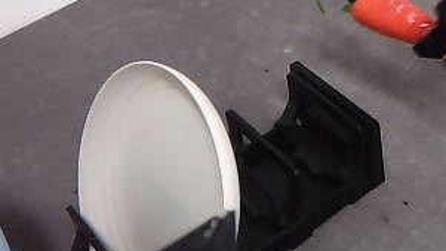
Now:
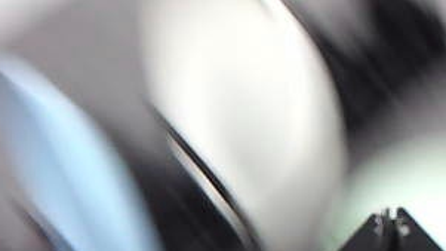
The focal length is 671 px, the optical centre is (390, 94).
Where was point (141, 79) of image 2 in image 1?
[61, 169]
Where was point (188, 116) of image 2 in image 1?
[106, 212]
